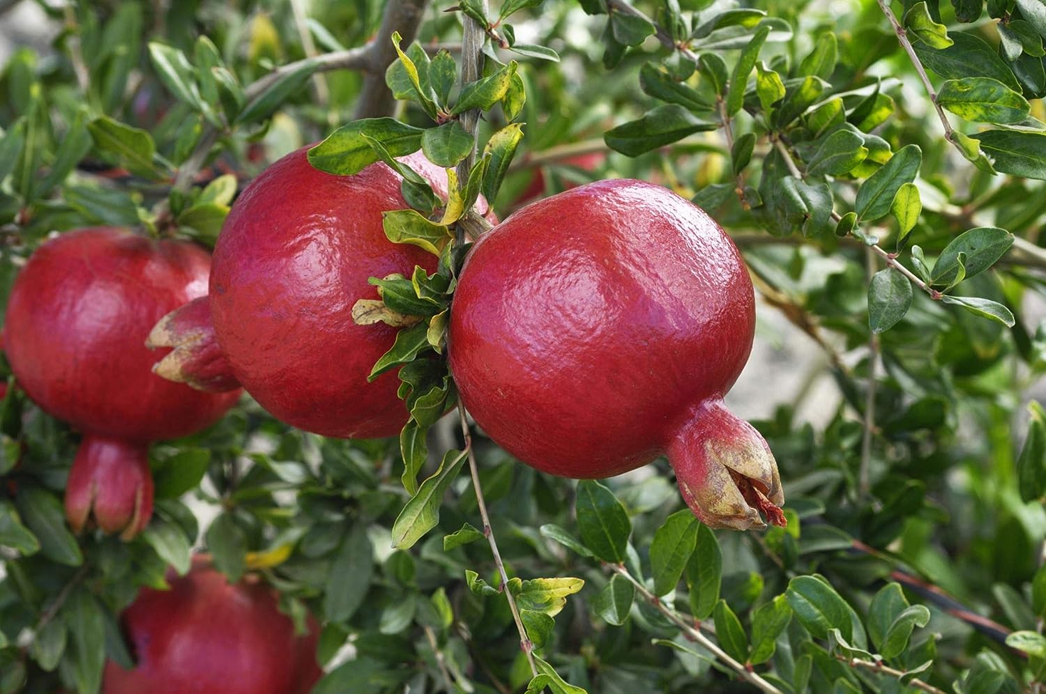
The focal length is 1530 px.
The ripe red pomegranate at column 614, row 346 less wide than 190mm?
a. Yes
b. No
a
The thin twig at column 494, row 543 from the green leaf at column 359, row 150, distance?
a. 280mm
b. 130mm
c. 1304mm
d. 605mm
b
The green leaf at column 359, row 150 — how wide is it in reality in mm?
14mm
